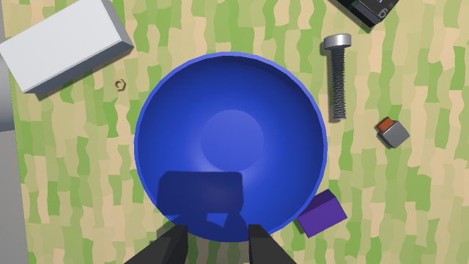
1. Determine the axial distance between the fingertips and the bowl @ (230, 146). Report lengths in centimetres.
about 13.2 centimetres
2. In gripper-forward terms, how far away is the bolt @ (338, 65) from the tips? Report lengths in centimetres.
about 11.8 centimetres
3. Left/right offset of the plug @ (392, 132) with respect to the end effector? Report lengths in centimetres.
right by 15.1 centimetres
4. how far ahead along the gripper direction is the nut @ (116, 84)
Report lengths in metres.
about 0.135 metres
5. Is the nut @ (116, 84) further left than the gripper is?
yes
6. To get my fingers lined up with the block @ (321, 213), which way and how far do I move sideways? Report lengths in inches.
right by 3.4 inches
